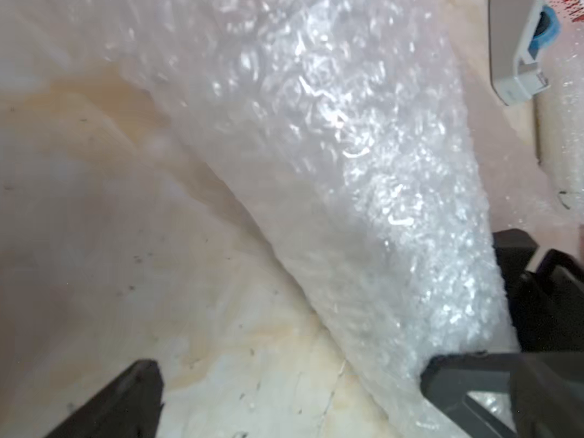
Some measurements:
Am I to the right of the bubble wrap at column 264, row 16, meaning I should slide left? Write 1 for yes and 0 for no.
1
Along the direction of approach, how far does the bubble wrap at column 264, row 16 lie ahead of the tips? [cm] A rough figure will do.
3cm
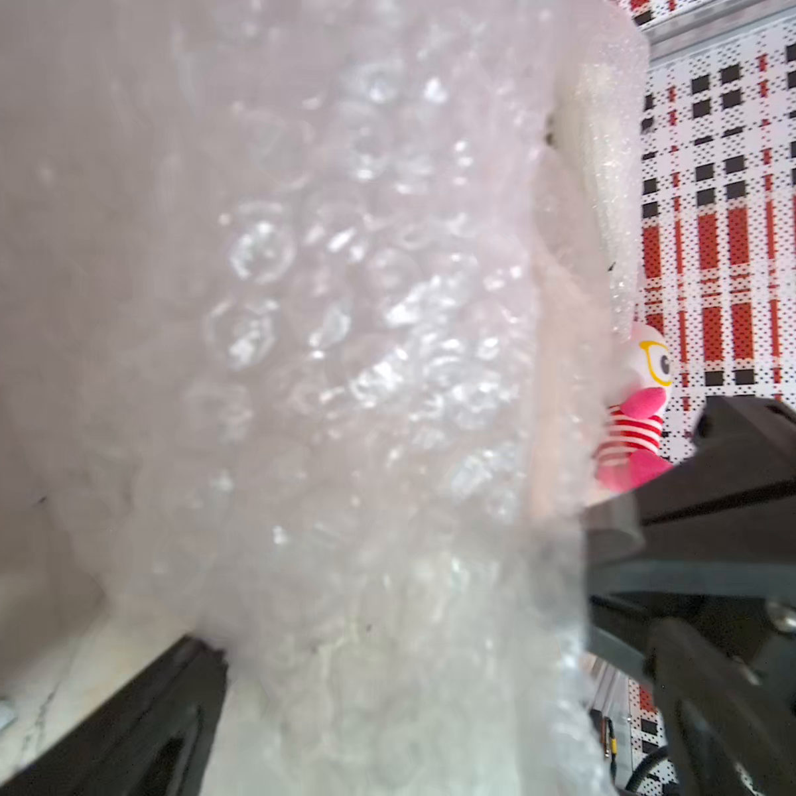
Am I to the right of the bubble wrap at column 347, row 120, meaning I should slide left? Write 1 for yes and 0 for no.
1
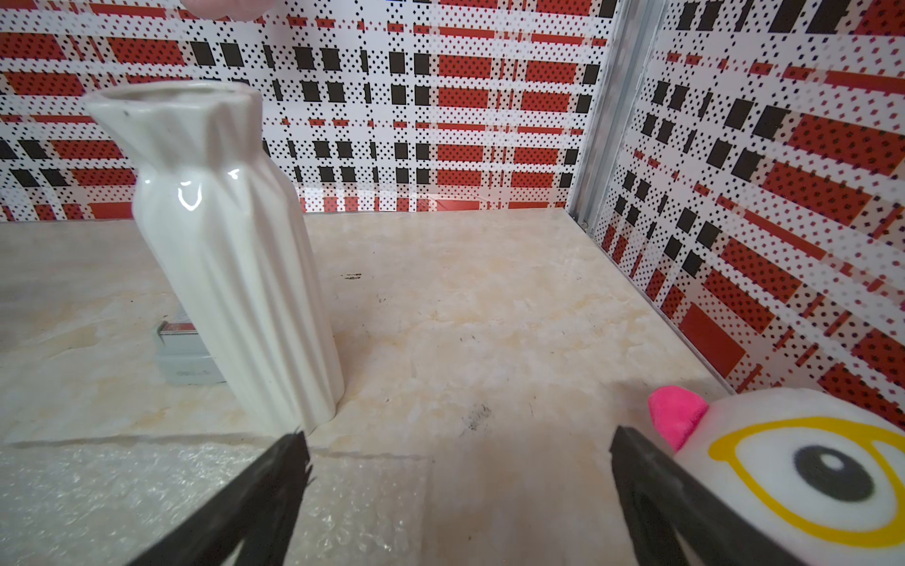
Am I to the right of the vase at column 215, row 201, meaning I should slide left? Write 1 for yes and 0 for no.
1
